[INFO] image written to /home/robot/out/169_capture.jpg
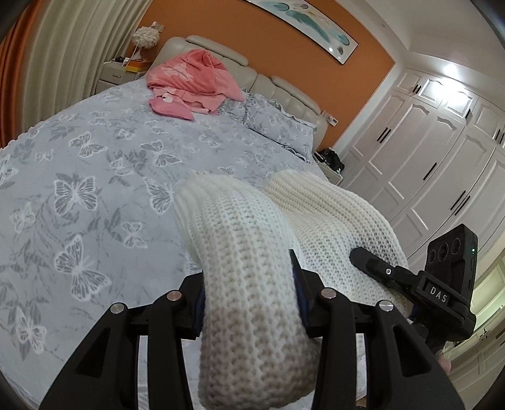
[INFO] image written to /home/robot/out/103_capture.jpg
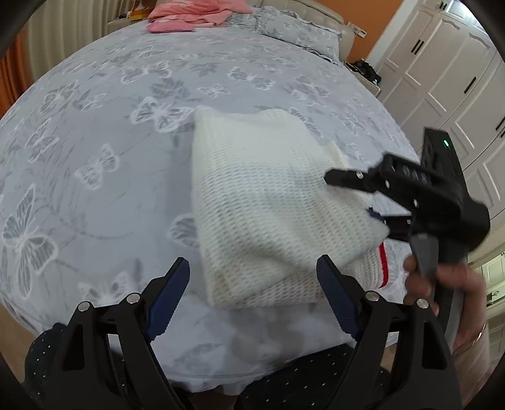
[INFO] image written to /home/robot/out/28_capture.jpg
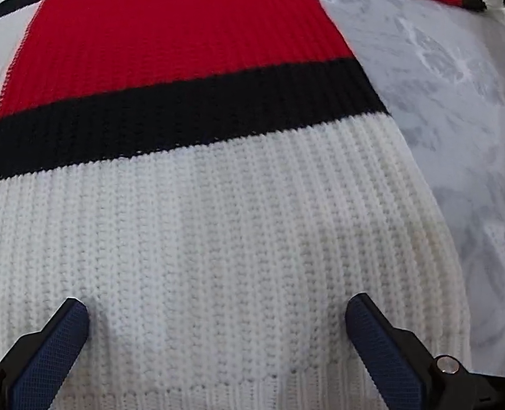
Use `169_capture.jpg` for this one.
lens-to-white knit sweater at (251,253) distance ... 9.6 cm.
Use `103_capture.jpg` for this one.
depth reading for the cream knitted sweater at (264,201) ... 17.3 cm.
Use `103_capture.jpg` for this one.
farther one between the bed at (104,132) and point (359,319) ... The bed at (104,132).
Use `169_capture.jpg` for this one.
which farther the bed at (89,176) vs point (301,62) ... Point (301,62).
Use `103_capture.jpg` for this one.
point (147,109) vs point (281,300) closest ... Point (281,300).
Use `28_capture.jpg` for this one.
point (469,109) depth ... 19.3 cm.
